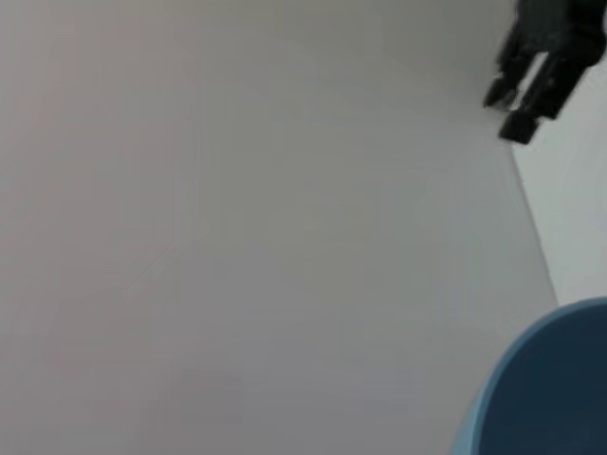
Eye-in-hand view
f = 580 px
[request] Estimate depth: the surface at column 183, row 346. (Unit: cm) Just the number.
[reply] 42.3
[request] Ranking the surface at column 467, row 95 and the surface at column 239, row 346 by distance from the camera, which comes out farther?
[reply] surface at column 467, row 95
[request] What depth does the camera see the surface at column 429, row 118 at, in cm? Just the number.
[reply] 68.2
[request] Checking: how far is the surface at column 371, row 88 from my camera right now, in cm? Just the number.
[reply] 68.5
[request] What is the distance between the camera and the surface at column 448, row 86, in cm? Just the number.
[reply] 73.4
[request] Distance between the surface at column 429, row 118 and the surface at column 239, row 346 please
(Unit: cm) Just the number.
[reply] 38.5
